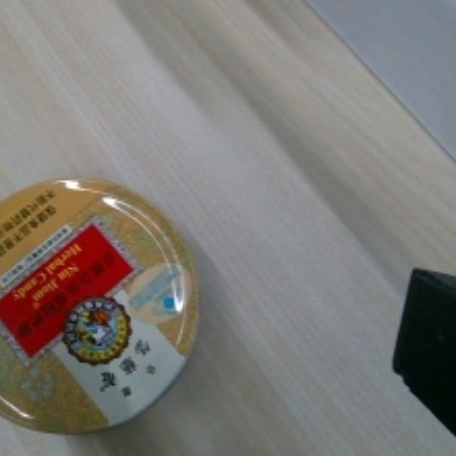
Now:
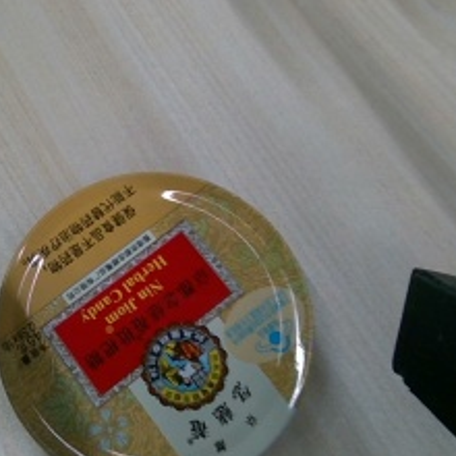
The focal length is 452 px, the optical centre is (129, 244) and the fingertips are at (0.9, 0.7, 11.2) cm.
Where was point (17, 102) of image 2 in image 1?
out of view
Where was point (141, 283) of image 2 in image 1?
[61, 267]
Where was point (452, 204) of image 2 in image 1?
[327, 192]
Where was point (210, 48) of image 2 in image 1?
[125, 77]
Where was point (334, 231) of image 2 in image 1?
[231, 219]
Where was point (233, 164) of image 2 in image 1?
[147, 171]
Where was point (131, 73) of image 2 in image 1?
[61, 101]
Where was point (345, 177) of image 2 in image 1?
[239, 175]
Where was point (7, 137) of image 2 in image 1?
out of view
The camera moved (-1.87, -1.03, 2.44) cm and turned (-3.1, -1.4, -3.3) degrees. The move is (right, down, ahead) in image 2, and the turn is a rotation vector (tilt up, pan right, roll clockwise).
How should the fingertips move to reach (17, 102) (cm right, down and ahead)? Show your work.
In image 1: out of view, so can't triangulate
Depth: about 13.6 cm
Right of the camera = (x - centre x) * depth / focal length = (17 - 129) * 13.6 / 452 = -3.4 cm
Down from the camera = (y - centre y) * depth / focal length = (102 - 244) * 13.6 / 452 = -4.3 cm
From the fingertips = (right, down, depth) - fingertips = (-3.4, -4.3, 13.6) - (0.9, 0.7, 11.2) = (-4.3, -5.0, 2.4) cm
Would the fingertips close on that exact spot? no
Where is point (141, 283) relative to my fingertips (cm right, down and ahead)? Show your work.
In image 1: (61, 267)
Lens distortion: small
With the camera's turn undone = (61, 267) rotated by (3.1, 1.4, 3.3) degrees = (72, 239)
Parallax in x = 72 - 141 = -69 px
Pixels from centre = 72 - 129 = -57 px
Depth = (focal length * move right - pixels from centre * move ahead) / parallax = (452 * (-1.87) - (-57) * 2.44) / (-69) = (-845.24 - (-139.08)) / (-69) = -706.16 / (-69) = 10.2 cm
Right of the camera = (x - centre x) * depth / focal length = (141 - 129) * 10.2 / 452 = 0.3 cm
Down from the camera = (y - centre y) * depth / focal length = (283 - 244) * 10.2 / 452 = 0.9 cm
From the fingertips = (right, down, depth) - fingertips = (0.3, 0.9, 10.2) - (0.9, 0.7, 11.2) = (-0.6, 0.2, -1.0) cm
Would the fingertips close on that exact spot? yes
